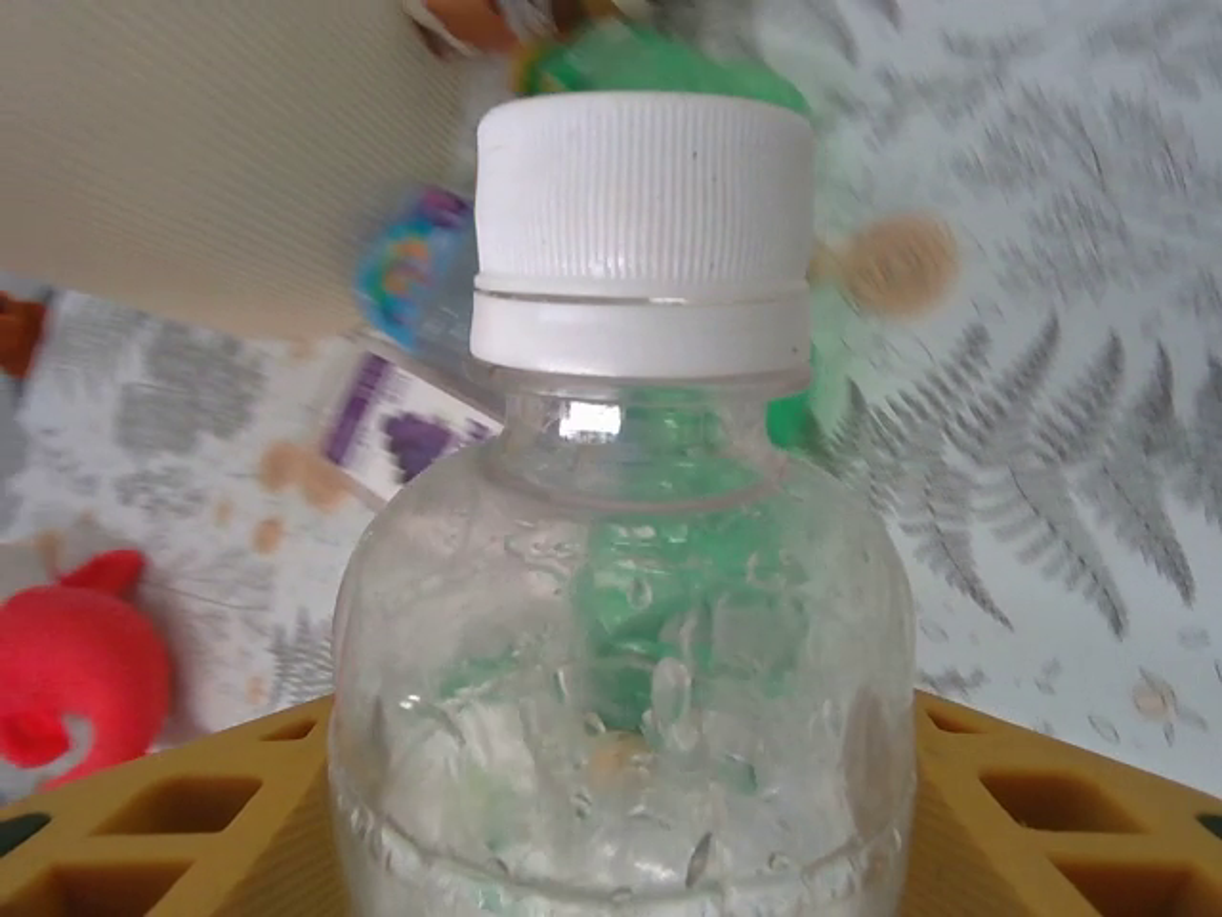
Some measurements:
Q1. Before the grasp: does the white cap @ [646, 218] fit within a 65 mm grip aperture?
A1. yes

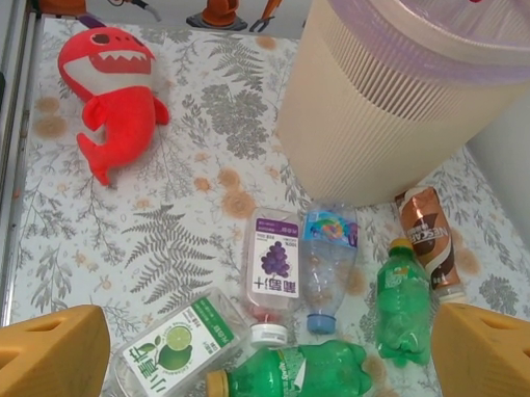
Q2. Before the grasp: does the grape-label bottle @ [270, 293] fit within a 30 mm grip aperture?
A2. no

